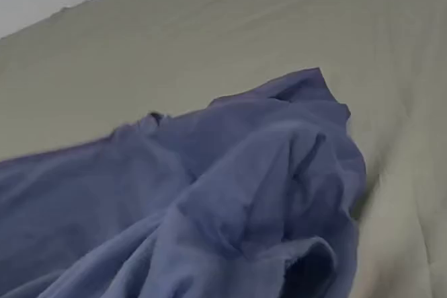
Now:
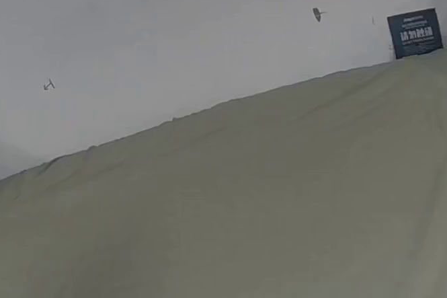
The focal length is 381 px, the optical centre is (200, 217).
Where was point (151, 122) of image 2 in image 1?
[43, 14]
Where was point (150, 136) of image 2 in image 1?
[31, 34]
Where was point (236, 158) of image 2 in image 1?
[96, 73]
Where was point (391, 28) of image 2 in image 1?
out of view
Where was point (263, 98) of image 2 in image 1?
out of view
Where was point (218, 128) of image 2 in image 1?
[98, 25]
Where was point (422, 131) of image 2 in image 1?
[359, 48]
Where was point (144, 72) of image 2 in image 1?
out of view
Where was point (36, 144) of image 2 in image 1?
out of view
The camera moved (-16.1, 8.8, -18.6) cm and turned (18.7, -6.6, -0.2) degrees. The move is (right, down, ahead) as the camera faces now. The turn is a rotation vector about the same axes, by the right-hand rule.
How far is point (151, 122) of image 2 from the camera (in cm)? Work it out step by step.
In image 1: (43, 14)
Lens distortion: too large to triangulate
Depth by eye ≈ 133.8 cm
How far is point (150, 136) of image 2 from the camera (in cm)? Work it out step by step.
In image 1: (31, 34)
Lens distortion: too large to triangulate
Depth by eye ≈ 114.8 cm
